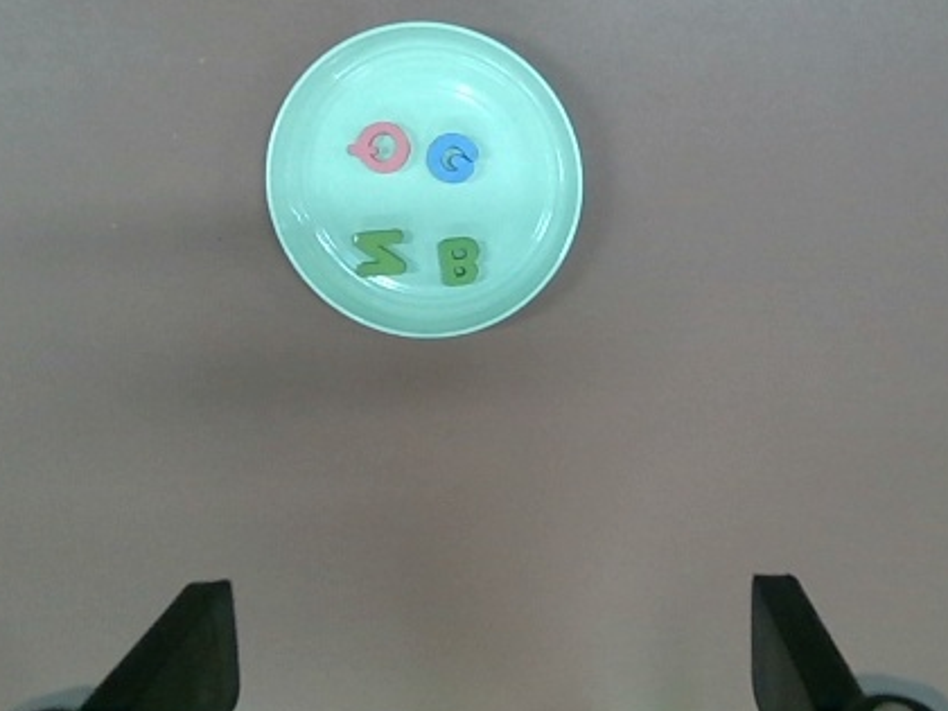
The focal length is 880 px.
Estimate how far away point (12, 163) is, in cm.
57.2
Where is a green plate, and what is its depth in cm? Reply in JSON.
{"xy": [423, 159], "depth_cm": 56.4}
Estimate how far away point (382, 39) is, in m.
0.534
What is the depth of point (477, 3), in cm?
54.7
